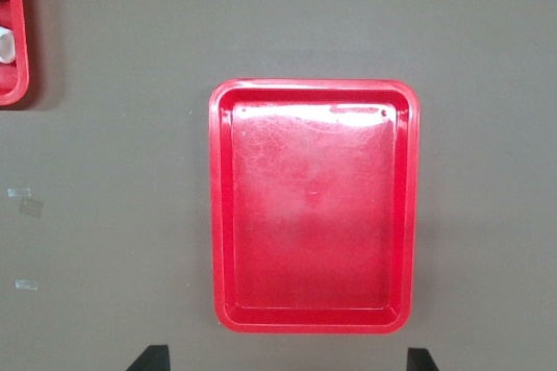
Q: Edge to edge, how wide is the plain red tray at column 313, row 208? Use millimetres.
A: 264mm
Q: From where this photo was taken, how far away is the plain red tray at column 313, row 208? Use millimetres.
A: 550mm
